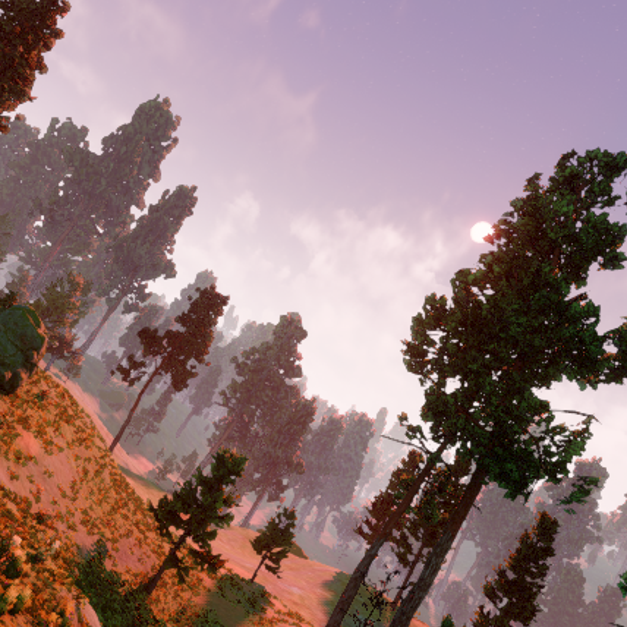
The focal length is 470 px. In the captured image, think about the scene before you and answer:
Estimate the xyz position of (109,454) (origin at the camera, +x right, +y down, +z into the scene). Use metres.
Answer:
(-13.41, 9.35, 28.83)

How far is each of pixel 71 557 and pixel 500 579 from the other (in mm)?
37631

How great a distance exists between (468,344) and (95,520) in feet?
85.8

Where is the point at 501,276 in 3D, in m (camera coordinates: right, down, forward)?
(14.11, -2.60, 37.85)

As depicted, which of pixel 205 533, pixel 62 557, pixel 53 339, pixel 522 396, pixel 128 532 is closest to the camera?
pixel 62 557

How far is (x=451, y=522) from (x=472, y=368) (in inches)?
426

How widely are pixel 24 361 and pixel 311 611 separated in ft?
96.6

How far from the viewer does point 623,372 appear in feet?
106

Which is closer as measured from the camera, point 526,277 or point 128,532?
point 128,532

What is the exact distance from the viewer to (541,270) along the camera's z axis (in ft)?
104

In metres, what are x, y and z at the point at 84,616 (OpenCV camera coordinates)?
(-6.12, 8.11, 11.37)

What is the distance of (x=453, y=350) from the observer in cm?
3392

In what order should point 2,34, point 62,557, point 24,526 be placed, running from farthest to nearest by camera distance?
point 2,34 > point 62,557 > point 24,526

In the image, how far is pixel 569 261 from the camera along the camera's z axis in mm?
37522

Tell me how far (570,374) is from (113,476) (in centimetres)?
2954

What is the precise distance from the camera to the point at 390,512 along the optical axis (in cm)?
5372

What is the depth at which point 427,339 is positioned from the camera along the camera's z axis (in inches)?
1335

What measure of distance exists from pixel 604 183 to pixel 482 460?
22865 mm

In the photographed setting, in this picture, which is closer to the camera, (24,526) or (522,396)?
(24,526)

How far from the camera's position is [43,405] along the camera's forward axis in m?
23.5

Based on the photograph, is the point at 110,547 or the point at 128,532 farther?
the point at 128,532

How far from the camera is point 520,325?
28455 mm

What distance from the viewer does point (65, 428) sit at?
79.6ft
